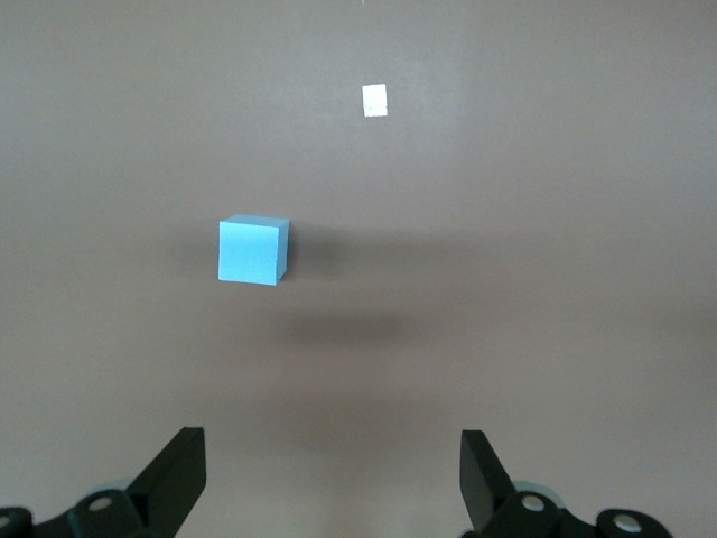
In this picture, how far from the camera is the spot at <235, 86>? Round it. 44 cm
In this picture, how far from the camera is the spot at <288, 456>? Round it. 57 cm
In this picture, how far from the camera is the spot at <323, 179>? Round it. 47 cm
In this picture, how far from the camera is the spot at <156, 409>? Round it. 55 cm
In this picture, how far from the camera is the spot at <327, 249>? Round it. 49 cm
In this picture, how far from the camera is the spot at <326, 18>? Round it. 42 cm
